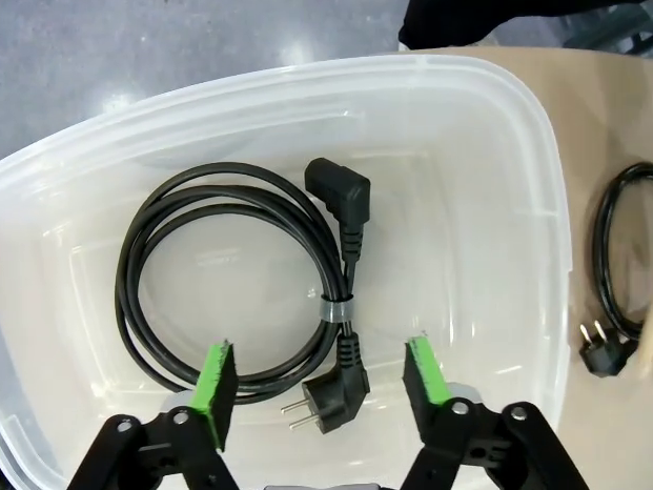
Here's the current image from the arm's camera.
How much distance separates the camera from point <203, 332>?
24.8 cm
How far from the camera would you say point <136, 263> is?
22.3 cm
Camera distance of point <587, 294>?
25.3 cm
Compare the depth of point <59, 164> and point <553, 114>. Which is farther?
Point <553, 114>
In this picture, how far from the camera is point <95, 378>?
25.0 cm
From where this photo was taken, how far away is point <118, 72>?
104.5 cm
